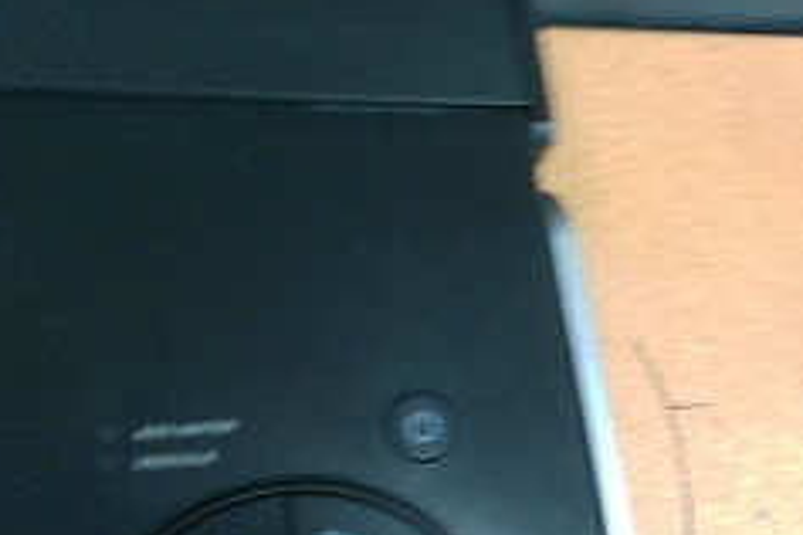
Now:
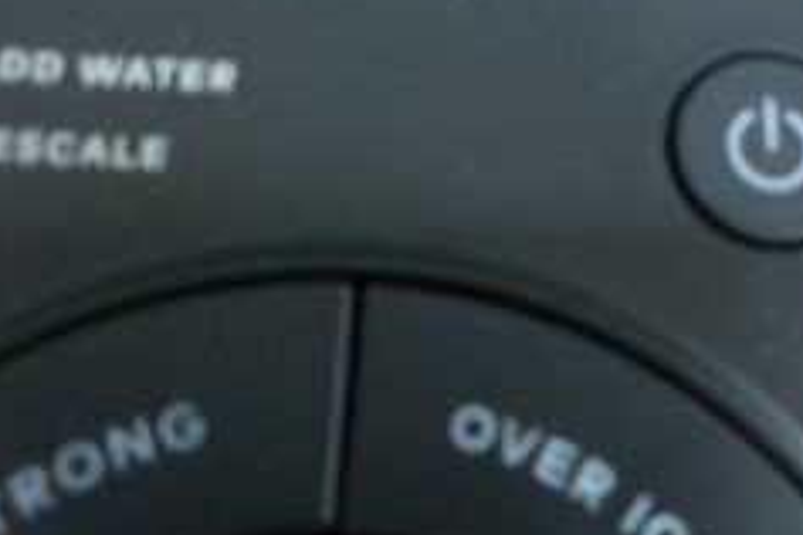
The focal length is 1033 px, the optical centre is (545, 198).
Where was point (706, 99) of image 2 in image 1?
[398, 411]
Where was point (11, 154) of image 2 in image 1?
[154, 466]
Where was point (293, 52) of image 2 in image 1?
[251, 412]
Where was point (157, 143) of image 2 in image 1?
[214, 452]
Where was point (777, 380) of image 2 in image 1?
[428, 508]
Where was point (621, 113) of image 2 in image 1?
[369, 420]
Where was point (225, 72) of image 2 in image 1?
[227, 423]
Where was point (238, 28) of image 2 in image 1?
[230, 406]
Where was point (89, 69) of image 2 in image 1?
[179, 430]
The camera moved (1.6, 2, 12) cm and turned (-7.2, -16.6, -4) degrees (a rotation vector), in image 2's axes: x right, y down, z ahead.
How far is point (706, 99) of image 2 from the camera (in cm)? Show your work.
In image 1: (398, 411)
Lens distortion: small
Corrected for the turn = (398, 411) rotated by (7.2, 16.6, 4) degrees = (690, 277)
Parallax in y = 277 - 99 = 178 px
Pixels from centre = 277 - 198 = 79 px
Depth = (focal length * move down - pixels from centre * move ahead) / parallax = (1033 * 2 - 79 * 12) / 178 = (2066 - 948) / 178 = 1118 / 178 = 6.3 cm
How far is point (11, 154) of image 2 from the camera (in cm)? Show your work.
In image 1: (154, 466)
Lens distortion: small
Corrected for the turn = (154, 466) rotated by (7.2, 16.6, 4) degrees = (464, 303)
Parallax in x = 464 - 11 = 453 px
Pixels from centre = 464 - 545 = -81 px
Depth = (focal length * move right - pixels from centre * move ahead) / parallax = (1033 * 1.6 - (-81) * 12) / 453 = (1652.8 - (-972)) / 453 = 2624.8 / 453 = 5.8 cm
